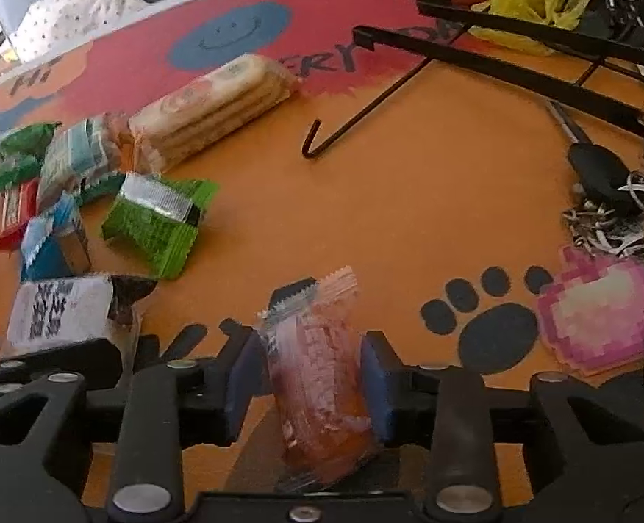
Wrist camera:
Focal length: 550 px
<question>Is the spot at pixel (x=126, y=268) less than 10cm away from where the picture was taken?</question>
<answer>no</answer>
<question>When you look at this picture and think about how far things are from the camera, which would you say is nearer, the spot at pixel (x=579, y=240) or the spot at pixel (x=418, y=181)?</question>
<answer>The spot at pixel (x=579, y=240) is the nearer one.</answer>
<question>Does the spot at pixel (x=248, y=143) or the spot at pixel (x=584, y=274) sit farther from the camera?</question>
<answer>The spot at pixel (x=248, y=143) sits farther back.</answer>
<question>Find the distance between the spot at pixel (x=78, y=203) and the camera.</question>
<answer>27.1cm, roughly.</answer>
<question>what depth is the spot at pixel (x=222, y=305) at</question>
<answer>It's roughly 21.4cm from the lens.</answer>
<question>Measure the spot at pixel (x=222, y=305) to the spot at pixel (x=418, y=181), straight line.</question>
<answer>They're about 9.5cm apart.</answer>
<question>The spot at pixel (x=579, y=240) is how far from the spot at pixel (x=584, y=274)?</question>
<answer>Best guess: 1.8cm.</answer>
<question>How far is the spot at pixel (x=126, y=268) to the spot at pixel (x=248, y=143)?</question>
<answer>Best guess: 8.9cm.</answer>
